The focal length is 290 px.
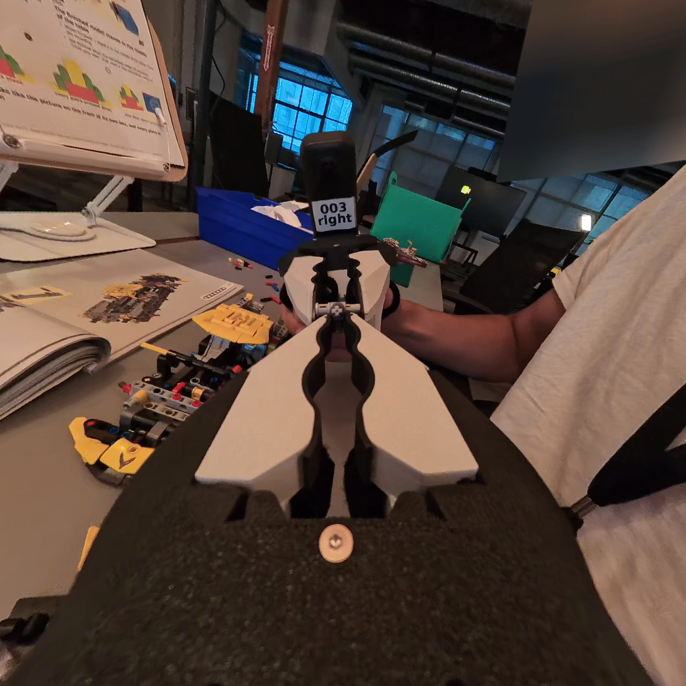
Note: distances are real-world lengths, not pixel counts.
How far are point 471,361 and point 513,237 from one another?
1280 mm

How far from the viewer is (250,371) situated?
3.73 inches

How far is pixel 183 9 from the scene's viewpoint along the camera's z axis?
3.655 m

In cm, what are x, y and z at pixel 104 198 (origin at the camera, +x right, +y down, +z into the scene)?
(-40.3, -24.5, 48.8)

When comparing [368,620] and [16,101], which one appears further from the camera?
[16,101]

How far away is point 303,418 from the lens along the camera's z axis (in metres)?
0.078

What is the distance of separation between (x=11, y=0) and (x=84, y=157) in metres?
0.143

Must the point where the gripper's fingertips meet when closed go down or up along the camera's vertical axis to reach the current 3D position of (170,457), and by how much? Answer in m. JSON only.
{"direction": "down", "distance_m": 0.041}

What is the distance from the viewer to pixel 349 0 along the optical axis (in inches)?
171.13

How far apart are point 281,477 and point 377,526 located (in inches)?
0.98

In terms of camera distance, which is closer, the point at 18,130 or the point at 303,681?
the point at 303,681

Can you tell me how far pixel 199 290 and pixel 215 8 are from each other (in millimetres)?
688

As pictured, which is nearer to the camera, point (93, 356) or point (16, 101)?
point (93, 356)

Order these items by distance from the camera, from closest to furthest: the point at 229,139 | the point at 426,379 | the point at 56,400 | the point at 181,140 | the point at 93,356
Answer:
the point at 426,379
the point at 56,400
the point at 93,356
the point at 181,140
the point at 229,139

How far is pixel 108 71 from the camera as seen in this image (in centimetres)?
39.0

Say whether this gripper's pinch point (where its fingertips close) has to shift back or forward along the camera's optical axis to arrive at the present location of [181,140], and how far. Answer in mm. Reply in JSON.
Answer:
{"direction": "forward", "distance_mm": 351}

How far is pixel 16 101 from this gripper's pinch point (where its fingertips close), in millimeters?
449

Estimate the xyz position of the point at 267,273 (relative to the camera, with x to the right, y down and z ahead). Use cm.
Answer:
(-15.6, -14.3, 59.1)

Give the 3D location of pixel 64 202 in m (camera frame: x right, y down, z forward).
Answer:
(-2.174, -1.102, 2.250)

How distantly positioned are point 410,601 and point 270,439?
43 millimetres

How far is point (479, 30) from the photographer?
3916 millimetres

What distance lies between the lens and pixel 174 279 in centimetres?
43.8

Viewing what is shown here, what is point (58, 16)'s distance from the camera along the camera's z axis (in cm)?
33.7

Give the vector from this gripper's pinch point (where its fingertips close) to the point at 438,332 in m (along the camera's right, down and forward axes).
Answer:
(0.130, 0.000, 0.238)

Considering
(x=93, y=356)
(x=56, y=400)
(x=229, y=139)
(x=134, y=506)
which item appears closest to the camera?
(x=134, y=506)

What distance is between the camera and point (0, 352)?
0.200m

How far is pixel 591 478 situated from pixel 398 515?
0.803ft
